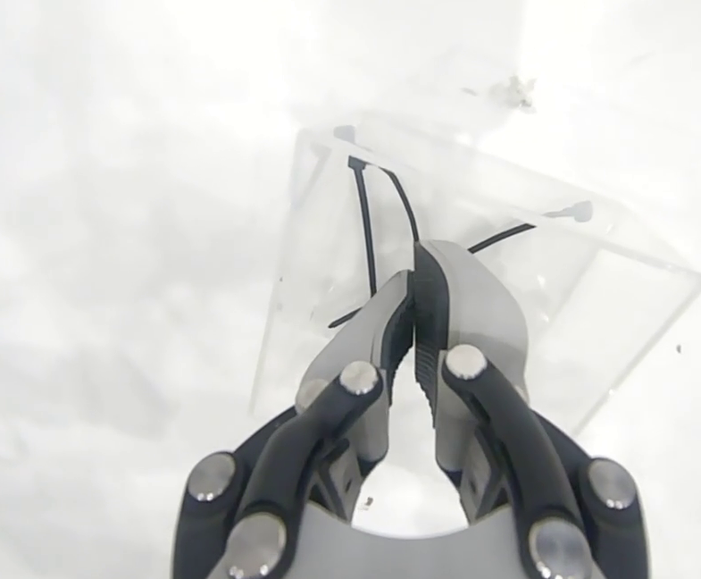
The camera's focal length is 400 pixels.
Operator: Any idea how far pixel column 79, row 193 is from pixel column 640, row 276? I need it in centimetres. A rough figure will do.
Robot: 20 centimeters
Operator: Measured from the camera, is pixel column 79, row 193 farther than pixel column 640, row 276? Return a boolean.
Robot: True
Operator: Using depth, how far is pixel column 637, row 390 from pixel column 307, row 34? I need it in centimetres. A rough figure will do.
Robot: 17 centimeters
Operator: distance from pixel column 142, row 247 to pixel column 15, row 26? I need it in centimetres. A rough figure will do.
Robot: 8 centimeters
Operator: Less than 9 centimeters between the lens and pixel column 142, row 247? Return a boolean.
Robot: False
